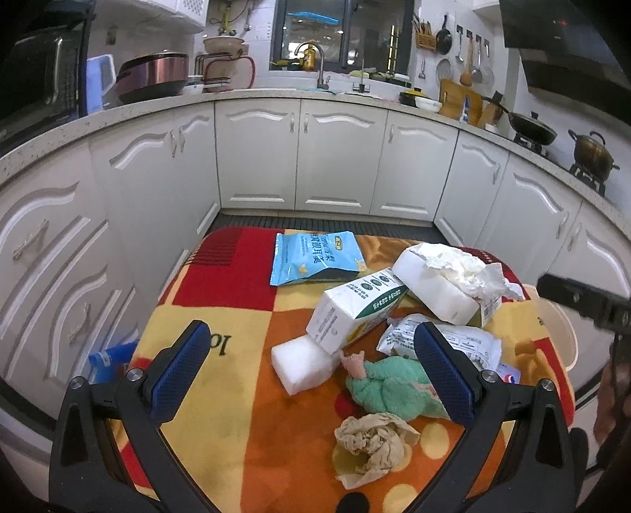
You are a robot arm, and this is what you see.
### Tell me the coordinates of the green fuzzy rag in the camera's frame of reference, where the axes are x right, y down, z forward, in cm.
[5.7, 10.2, 16.1]

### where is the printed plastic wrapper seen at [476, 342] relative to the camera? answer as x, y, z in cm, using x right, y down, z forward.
[14.3, 7.3, 16.7]

